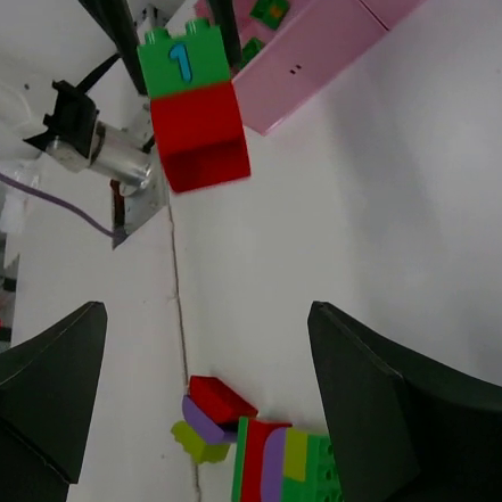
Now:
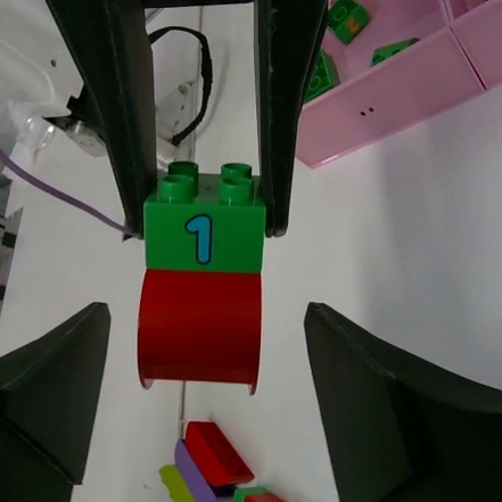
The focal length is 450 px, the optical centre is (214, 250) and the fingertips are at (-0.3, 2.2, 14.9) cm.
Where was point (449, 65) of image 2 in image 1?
[350, 11]
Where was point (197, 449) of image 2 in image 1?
[202, 399]
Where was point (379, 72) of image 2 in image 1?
[295, 27]
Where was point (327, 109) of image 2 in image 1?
[260, 73]
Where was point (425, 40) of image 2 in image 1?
out of view
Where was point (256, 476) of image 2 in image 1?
[259, 410]
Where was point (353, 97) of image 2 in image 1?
[280, 55]
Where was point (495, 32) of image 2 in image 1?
out of view
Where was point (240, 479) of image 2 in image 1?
[245, 414]
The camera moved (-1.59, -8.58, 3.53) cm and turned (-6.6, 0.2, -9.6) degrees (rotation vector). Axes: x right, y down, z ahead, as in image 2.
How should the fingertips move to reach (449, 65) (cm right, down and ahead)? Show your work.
Same point in image 1: (350, 11)
Lens distortion: small
Without the rotation = (350, 11) rotated by (6.6, -0.2, 9.6) degrees = (403, -31)
Parallax in y = -31 - 65 = -96 px
Pixels from centre = -31 - 250 = -281 px
Depth = (focal length * move down - pixels from centre * move ahead) / parallax = (450 * (-8.58) - (-281) * 3.53) / (-96) = (-3861 - (-991.93)) / (-96) = -2869.07 / (-96) = 29.9 cm
Right of the camera: about 15.8 cm
Down from the camera: about -12.5 cm
Offset = (right, down, depth) - fingertips = (15.8, -12.5, 29.9) - (-0.3, 2.2, 14.9) = (16.1, -14.7, 15.0) cm
Is that point where the fingertips would close? no
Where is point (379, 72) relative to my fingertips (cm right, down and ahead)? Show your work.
Same point in image 1: (295, 27)
Lens distortion: small
Without the rotation = (295, 27) rotated by (6.6, -0.2, 9.6) degrees = (342, -23)
Parallax in y = -23 - 72 = -95 px
Pixels from centre = -23 - 250 = -273 px
Depth = (focal length * move down - pixels from centre * move ahead) / parallax = (450 * (-8.58) - (-273) * 3.53) / (-95) = (-3861 - (-963.69)) / (-95) = -2897.31 / (-95) = 30.5 cm
Right of the camera: about 11.3 cm
Down from the camera: about -12.2 cm
Offset = (right, down, depth) - fingertips = (11.3, -12.2, 30.5) - (-0.3, 2.2, 14.9) = (11.6, -14.4, 15.6) cm
Is that point where the fingertips would close? no
